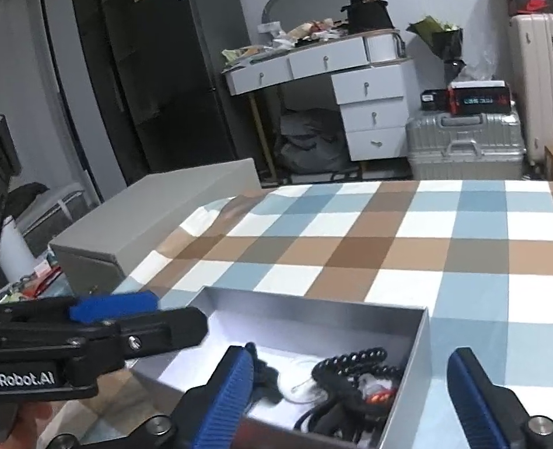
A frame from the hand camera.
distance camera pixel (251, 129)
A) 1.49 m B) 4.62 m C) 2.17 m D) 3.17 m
C
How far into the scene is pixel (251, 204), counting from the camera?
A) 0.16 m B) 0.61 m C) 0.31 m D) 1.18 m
B
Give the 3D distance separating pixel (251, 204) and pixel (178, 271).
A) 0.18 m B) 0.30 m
A
